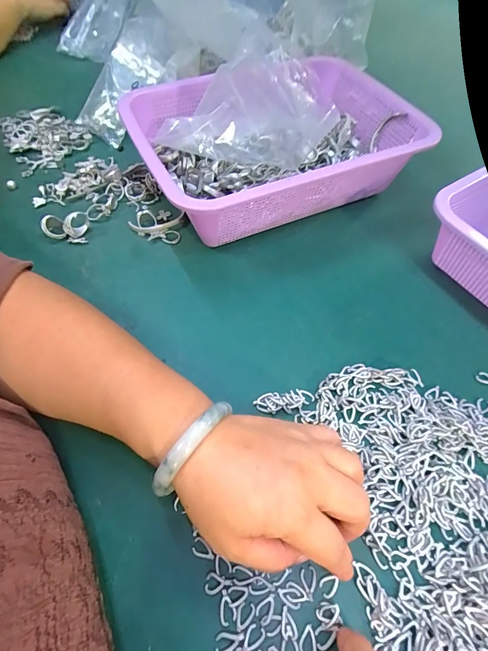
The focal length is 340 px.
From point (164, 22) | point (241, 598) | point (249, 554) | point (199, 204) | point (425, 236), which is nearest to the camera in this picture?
point (249, 554)

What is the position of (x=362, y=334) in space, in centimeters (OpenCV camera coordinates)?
(11.0, 0.8, 31.3)

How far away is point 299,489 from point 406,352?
0.18 meters

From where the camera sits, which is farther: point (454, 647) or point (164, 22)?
point (164, 22)

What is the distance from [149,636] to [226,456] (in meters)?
0.12

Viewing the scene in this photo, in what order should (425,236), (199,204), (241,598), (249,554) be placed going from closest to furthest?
(249,554) < (241,598) < (199,204) < (425,236)

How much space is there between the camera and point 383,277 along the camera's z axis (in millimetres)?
348

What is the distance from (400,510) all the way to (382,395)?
84 mm

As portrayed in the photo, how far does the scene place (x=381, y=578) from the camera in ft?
0.71

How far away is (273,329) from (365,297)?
0.10 metres

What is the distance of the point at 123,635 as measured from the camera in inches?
7.81

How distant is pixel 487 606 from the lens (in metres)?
0.20

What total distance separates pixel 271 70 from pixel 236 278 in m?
0.20

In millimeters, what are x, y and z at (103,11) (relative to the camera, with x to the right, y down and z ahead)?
(-279, -621, 667)

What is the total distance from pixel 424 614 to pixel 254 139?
46.0 cm

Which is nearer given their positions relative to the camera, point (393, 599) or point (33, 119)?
point (393, 599)

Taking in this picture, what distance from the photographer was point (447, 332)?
1.035ft

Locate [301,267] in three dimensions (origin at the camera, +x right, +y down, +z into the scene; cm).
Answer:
(6.0, -6.1, 35.2)

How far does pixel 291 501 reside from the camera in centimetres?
17.2

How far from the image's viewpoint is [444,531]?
0.753ft

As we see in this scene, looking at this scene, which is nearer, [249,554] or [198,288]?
[249,554]

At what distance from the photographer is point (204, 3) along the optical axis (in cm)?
40.6

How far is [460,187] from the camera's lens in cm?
32.3
